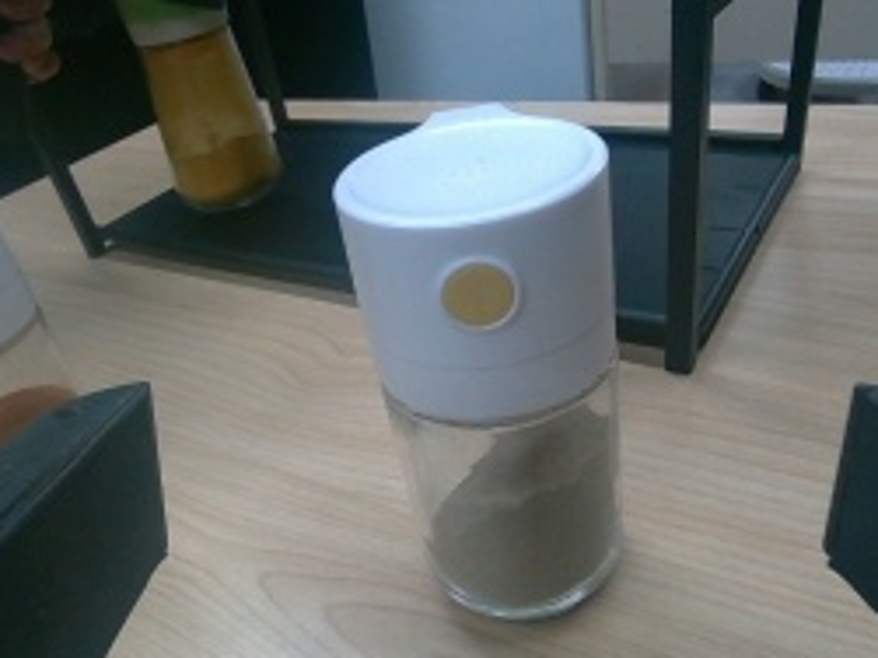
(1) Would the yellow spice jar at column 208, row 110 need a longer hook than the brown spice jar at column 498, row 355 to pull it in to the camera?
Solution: Yes
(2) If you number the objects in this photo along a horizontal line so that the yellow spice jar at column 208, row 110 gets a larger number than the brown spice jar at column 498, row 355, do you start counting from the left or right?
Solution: Right
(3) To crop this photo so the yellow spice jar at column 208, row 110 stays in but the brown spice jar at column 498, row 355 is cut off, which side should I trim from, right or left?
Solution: Right
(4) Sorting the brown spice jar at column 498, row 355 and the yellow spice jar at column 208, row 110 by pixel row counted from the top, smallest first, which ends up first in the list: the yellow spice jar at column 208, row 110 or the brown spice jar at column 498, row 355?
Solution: The yellow spice jar
